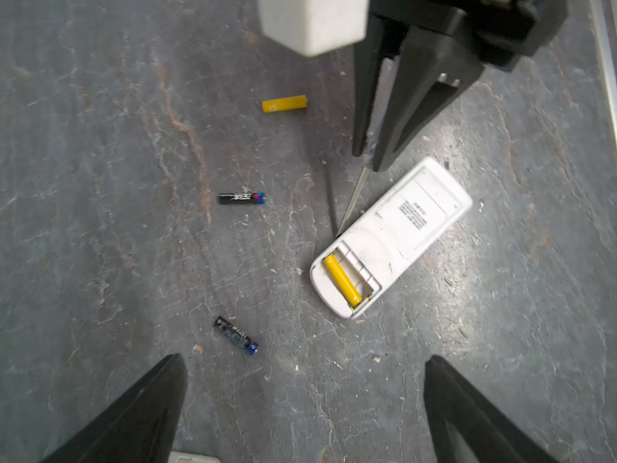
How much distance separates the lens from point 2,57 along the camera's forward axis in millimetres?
281

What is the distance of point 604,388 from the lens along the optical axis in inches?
8.39

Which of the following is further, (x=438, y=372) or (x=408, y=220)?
(x=408, y=220)

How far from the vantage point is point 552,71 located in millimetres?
244

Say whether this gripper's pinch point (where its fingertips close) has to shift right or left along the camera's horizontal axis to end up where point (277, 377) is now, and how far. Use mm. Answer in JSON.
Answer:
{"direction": "left", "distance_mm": 24}

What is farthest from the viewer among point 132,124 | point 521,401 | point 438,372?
point 132,124

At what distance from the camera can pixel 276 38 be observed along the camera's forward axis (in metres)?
0.091

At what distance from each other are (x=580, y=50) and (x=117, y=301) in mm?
491

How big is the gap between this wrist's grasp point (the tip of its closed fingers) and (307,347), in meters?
0.141

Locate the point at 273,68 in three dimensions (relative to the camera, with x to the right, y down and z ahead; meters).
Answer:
(-0.036, -0.158, 0.261)

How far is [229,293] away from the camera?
238mm

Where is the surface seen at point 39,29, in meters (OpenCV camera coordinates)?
(-0.309, -0.217, 0.283)

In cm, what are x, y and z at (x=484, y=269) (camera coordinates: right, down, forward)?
(15.2, 3.1, 22.8)

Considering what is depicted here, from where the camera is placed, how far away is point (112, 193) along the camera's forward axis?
0.255m

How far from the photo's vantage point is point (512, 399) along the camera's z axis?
21.6 cm

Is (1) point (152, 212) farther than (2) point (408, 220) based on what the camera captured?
Yes

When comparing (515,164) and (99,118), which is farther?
(99,118)

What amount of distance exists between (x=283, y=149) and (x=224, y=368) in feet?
0.642

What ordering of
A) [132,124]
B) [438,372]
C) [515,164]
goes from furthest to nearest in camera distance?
[132,124] → [515,164] → [438,372]

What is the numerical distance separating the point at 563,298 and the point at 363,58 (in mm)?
243

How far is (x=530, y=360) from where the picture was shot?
218 mm

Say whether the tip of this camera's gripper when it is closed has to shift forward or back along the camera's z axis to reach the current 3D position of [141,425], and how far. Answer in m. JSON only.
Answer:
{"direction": "back", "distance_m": 0.023}

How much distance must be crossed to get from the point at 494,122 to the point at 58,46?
1.533 ft

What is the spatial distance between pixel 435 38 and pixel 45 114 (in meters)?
0.377

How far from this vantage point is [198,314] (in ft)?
0.779

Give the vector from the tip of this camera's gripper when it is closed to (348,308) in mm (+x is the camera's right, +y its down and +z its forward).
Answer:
(35, 10, 119)

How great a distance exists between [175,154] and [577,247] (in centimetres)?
37.4
